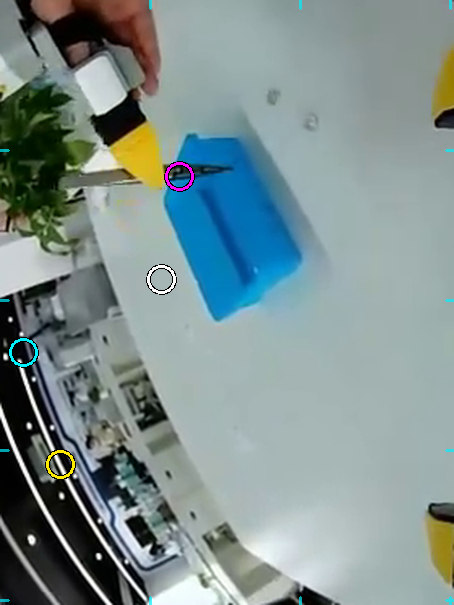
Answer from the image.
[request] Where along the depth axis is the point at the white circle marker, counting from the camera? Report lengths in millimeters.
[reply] I'd estimate 672 mm.
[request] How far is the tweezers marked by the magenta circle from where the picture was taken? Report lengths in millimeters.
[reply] Depth: 220 mm.
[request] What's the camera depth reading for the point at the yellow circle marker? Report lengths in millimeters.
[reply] About 4355 mm from the camera.
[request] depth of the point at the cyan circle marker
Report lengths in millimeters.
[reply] The camera is 4648 mm from the point at the cyan circle marker.
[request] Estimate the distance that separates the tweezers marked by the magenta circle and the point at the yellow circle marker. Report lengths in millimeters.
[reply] Looks like 5474 mm.
